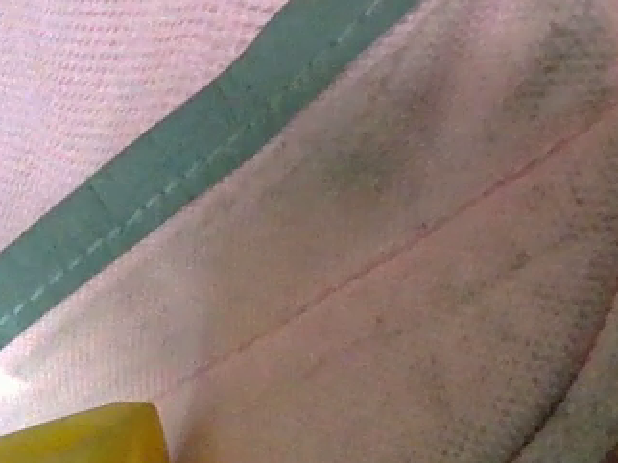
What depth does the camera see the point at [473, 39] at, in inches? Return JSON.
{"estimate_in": 3.2}
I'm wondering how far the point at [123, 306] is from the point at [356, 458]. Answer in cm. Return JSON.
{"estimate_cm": 4.8}
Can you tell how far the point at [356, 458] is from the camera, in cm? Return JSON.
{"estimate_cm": 8.8}
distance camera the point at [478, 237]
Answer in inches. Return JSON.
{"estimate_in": 3.2}
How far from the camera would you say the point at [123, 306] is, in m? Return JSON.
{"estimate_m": 0.120}
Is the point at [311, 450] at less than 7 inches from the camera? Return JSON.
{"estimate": true}
